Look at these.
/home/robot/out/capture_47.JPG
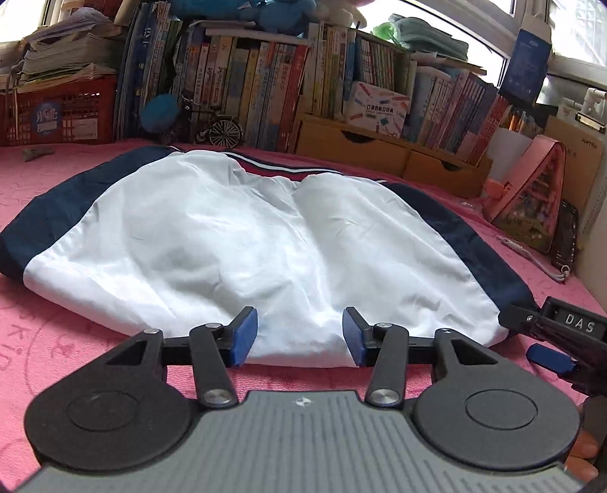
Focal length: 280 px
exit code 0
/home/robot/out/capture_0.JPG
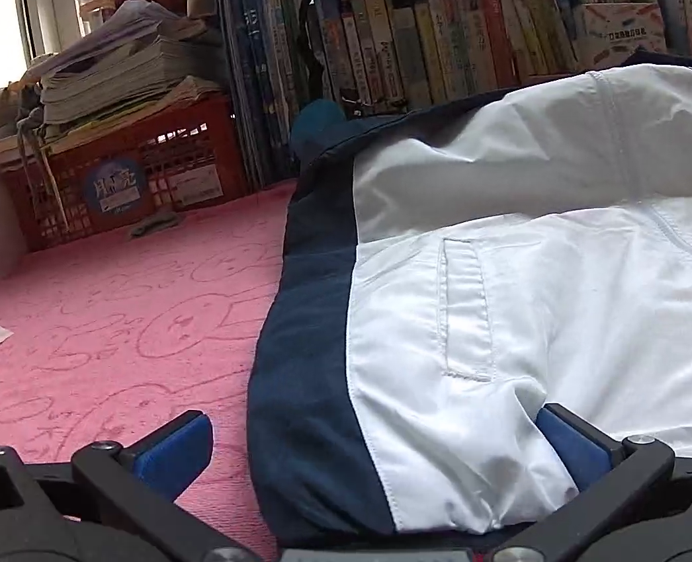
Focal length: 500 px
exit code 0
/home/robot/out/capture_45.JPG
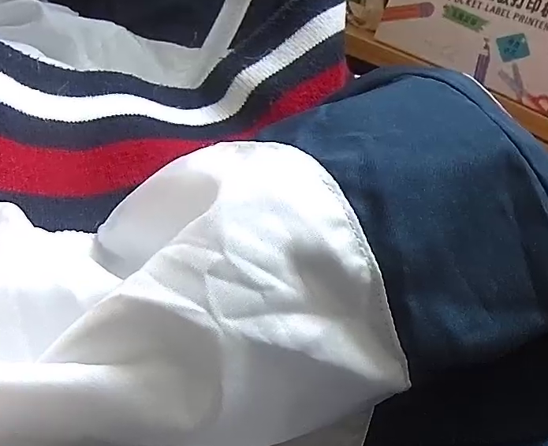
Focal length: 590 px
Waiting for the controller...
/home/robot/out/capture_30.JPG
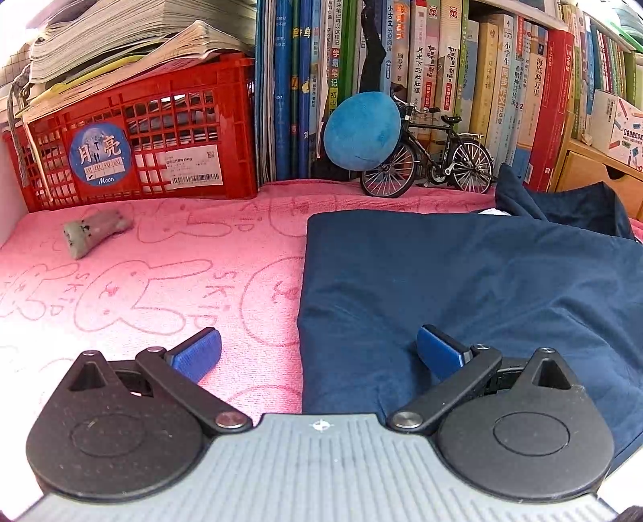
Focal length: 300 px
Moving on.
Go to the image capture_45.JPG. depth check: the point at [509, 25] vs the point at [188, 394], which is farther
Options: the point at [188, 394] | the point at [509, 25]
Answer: the point at [509, 25]
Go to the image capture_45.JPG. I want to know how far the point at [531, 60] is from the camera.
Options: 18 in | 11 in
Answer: 11 in
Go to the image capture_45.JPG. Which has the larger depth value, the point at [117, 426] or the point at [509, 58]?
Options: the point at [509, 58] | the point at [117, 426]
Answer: the point at [509, 58]
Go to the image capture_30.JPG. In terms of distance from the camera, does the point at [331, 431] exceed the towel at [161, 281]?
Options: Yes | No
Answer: No
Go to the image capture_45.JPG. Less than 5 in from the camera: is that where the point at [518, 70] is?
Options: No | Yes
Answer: No
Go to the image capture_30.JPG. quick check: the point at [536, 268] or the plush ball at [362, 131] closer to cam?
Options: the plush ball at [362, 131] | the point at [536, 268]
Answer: the point at [536, 268]
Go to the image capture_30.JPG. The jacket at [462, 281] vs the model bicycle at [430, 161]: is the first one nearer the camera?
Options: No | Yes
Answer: Yes
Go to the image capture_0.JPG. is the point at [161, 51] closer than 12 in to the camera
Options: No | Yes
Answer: No
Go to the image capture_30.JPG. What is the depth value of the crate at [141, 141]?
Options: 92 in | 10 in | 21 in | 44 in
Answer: 10 in
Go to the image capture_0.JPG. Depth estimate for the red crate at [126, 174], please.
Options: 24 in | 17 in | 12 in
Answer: 24 in
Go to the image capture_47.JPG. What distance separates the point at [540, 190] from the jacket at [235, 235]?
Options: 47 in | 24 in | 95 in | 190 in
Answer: 24 in
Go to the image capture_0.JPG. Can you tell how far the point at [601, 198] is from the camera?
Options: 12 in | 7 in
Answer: 12 in
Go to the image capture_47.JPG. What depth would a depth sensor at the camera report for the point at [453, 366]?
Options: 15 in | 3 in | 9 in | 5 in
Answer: 3 in
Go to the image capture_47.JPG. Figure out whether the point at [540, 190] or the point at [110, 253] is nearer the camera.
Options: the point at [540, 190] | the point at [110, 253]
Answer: the point at [110, 253]
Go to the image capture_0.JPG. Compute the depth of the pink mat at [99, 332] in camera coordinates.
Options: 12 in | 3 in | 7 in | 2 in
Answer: 12 in
